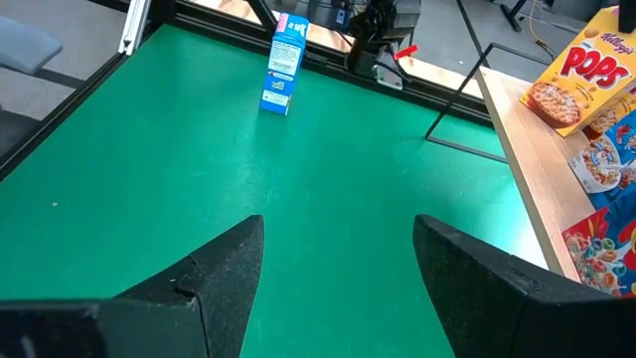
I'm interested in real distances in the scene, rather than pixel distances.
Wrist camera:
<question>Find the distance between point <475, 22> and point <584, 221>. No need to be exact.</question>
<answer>3877 mm</answer>
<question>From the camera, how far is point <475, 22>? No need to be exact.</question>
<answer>3419 mm</answer>
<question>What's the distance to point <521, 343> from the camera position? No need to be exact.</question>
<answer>60 mm</answer>
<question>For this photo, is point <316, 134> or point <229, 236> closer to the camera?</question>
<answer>point <229, 236></answer>
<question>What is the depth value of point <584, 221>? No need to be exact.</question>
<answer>262 mm</answer>
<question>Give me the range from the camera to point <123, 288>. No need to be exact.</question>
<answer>292 mm</answer>
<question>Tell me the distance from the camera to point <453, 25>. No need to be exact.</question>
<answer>3237 mm</answer>
